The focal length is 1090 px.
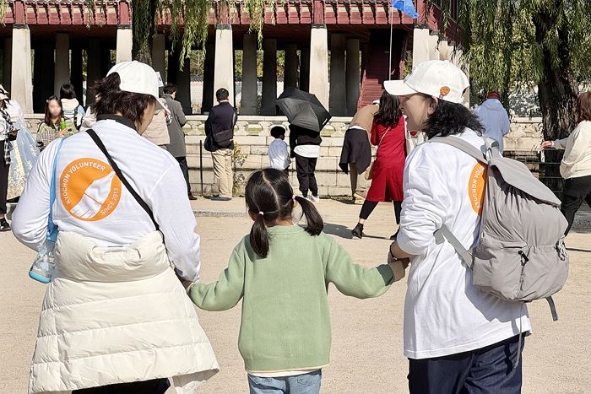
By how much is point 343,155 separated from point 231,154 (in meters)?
3.93

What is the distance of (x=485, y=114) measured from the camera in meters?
15.4

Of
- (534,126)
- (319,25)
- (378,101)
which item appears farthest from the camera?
(319,25)

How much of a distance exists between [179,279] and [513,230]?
4.05 ft

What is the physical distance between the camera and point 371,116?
15.2 metres

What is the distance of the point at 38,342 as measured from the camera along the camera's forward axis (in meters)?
3.84

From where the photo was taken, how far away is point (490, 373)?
3.93 m

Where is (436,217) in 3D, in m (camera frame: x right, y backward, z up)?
(0.50, -3.86, -0.07)

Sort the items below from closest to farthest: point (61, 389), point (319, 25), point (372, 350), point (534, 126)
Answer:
point (61, 389), point (372, 350), point (534, 126), point (319, 25)

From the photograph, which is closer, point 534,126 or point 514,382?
point 514,382

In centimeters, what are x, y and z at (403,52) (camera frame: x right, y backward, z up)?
(419, -4225, 562)

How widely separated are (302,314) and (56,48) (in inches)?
1780

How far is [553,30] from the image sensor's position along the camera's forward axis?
1752cm

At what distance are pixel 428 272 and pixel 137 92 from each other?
1.25 metres

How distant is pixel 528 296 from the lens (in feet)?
12.6

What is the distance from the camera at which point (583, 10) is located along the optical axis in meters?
16.9

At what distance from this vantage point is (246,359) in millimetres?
4117

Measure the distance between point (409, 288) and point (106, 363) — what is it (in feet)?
3.69

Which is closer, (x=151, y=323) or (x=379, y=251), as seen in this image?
(x=151, y=323)

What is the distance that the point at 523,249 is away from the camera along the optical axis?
3.83m

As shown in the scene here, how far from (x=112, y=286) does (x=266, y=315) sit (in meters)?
0.63

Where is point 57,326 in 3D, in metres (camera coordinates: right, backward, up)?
(-0.83, -3.79, -0.45)

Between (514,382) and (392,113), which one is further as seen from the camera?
(392,113)
